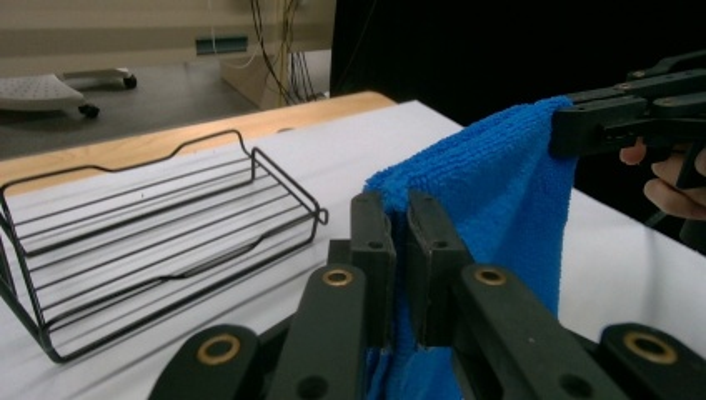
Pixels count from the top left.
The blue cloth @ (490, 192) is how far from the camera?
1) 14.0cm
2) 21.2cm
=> 1) 14.0cm
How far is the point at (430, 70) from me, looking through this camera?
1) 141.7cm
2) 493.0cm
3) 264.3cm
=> 1) 141.7cm
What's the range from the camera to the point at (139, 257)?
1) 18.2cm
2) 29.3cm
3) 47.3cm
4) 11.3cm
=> 2) 29.3cm
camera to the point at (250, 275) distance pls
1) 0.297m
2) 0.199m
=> 1) 0.297m
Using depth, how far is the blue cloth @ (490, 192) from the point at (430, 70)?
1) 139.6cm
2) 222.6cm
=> 1) 139.6cm
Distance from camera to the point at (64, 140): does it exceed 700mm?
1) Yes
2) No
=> 1) Yes
